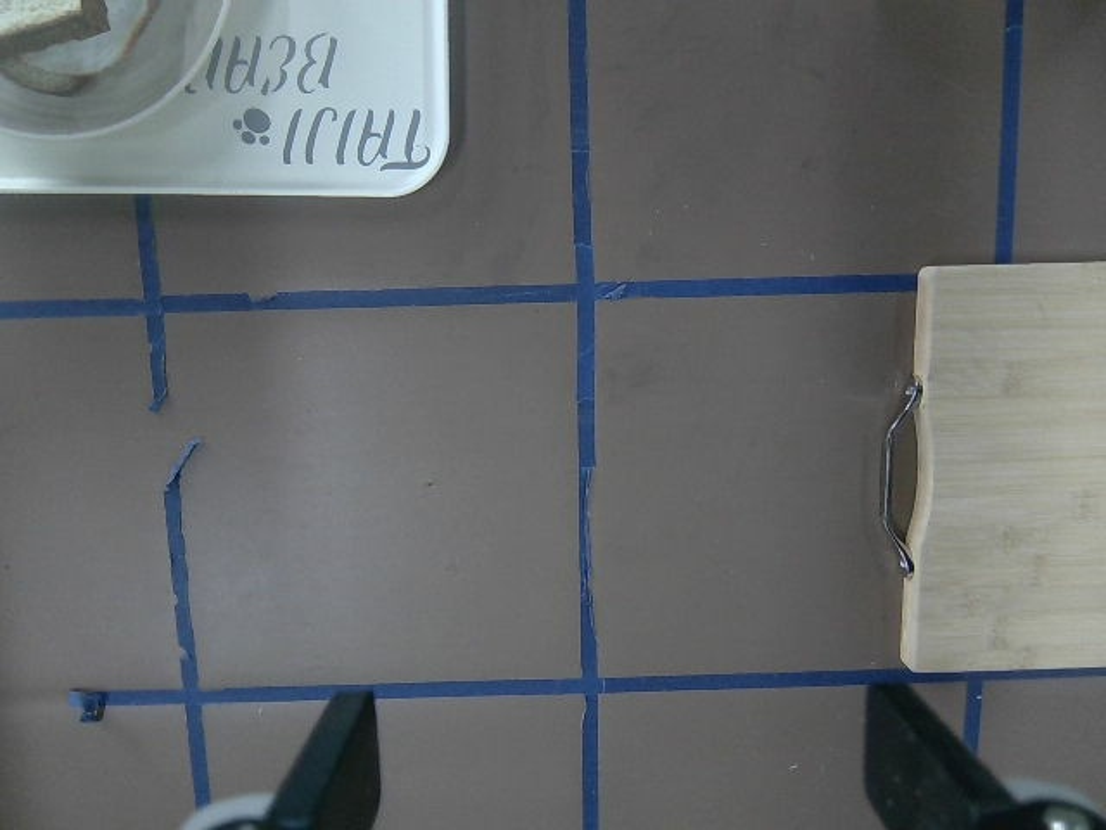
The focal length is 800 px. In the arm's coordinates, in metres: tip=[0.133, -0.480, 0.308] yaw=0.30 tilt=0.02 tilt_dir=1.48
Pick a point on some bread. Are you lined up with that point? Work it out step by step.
Bread: at (21, 35)
Where the gripper would land: (575, 464)
Offset right in the picture ≈ -0.269 m
Offset up in the picture ≈ 0.227 m
Picture right, in the arm's axes = (cos(yaw), sin(yaw)) = (cos(0.30), sin(0.30)) = (0.955, 0.296)
Picture up, in the arm's axes = (-sin(yaw), cos(yaw)) = (-0.296, 0.955)
Move = offset right × picture right + offset up × picture up = -0.269 × (0.955, 0.296) + 0.227 × (-0.296, 0.955) = (-0.324, 0.137) m
New position = tip + move = (0.133, -0.480) + (-0.324, 0.137) = (-0.191, -0.343) m
Distance to move = √((-0.324)² + 0.137²) = 0.352 m
Lined up (within 0.02 m)? 0.352 ≥ 0.02, so no
